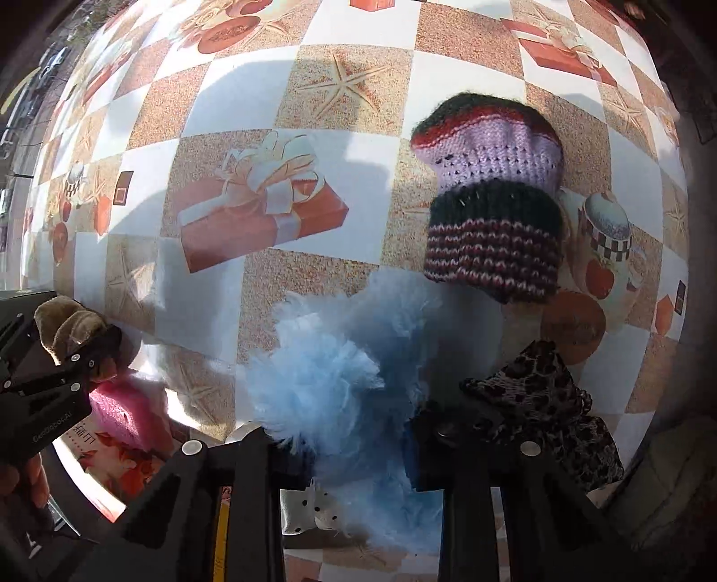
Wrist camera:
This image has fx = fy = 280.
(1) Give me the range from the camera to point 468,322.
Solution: roughly 12.4 cm
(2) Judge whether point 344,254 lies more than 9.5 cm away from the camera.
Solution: yes
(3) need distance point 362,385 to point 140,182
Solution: roughly 18.6 cm
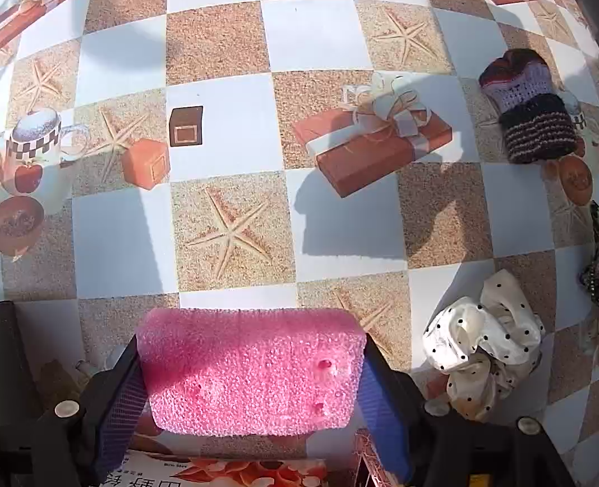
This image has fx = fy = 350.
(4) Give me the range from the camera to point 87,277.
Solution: roughly 17.6 cm
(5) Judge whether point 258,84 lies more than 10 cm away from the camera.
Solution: yes
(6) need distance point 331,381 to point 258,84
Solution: roughly 16.8 cm
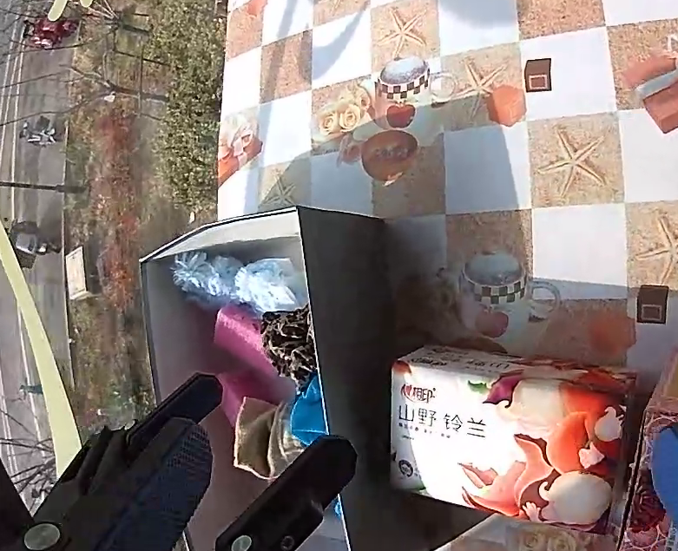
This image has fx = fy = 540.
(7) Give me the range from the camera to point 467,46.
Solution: roughly 37.3 cm
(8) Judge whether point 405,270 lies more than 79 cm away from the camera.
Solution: no
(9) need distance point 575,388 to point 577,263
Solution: roughly 9.4 cm
